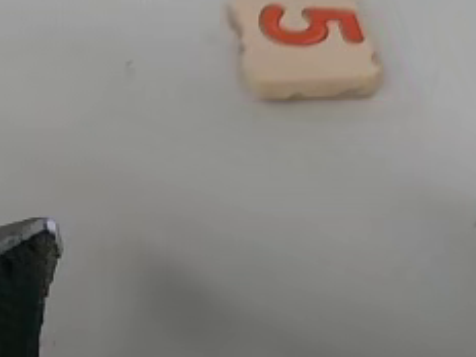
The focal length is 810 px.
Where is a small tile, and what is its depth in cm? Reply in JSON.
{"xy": [304, 46], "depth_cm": 16.2}
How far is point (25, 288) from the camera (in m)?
0.091
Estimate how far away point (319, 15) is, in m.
0.169
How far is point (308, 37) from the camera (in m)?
0.164
